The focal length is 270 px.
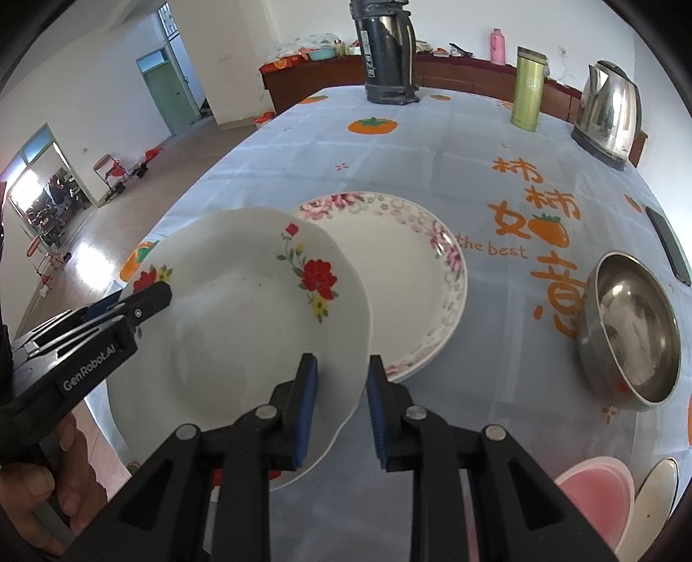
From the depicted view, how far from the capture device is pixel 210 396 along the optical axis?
0.489 feet

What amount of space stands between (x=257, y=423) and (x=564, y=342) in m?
0.22

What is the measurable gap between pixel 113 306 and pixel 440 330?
19.5cm

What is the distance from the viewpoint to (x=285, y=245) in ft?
0.55

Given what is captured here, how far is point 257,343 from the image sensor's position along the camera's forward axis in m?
0.16

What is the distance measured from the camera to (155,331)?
154mm

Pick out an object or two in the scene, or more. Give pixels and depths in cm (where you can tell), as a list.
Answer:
- green flask (527, 87)
- pink bowl (596, 496)
- larger pink-flowered plate (406, 276): 20.5 cm
- black thermos (386, 52)
- white bowl (652, 501)
- steel kettle (610, 113)

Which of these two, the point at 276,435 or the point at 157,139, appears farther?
the point at 157,139

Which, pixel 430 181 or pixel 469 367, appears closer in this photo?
pixel 469 367

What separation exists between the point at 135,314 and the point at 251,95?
3630 millimetres

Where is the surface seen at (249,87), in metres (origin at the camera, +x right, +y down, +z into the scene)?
(-1.109, -2.598, 2.400)

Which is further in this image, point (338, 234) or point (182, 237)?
point (338, 234)

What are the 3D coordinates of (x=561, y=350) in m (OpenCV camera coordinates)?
(0.176, 0.043, 0.151)

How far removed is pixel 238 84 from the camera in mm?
2399

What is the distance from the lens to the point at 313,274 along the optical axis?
0.521 ft

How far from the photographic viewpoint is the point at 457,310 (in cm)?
14.8

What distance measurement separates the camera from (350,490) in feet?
0.44

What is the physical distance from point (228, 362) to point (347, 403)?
3.40 inches
